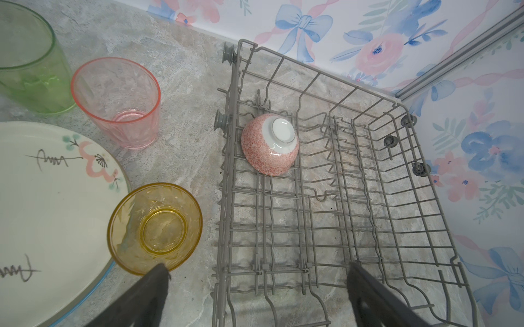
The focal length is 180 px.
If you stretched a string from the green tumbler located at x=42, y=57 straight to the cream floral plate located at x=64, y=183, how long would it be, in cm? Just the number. 12
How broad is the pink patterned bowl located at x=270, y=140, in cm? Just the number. 10
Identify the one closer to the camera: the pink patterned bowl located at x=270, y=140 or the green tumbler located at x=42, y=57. green tumbler
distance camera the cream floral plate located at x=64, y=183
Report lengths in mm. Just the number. 212
